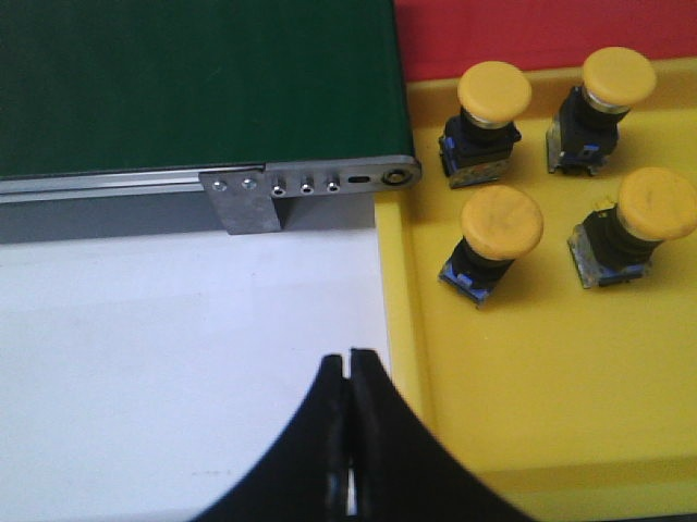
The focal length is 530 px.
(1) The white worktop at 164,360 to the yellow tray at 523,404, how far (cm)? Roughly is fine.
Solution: 20 cm
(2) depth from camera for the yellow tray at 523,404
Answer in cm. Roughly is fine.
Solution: 29 cm
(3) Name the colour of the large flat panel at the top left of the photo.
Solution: Dark green.
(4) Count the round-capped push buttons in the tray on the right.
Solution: There are four push buttons in the tray.
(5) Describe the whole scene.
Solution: A dark green panel with a metallic front edge sits at the top left, above a plain white surface. On the right is a tray holding several round-capped push buttons with dark bodies, with a red area behind it. The dark fingers of a gripper reach in from the bottom edge.
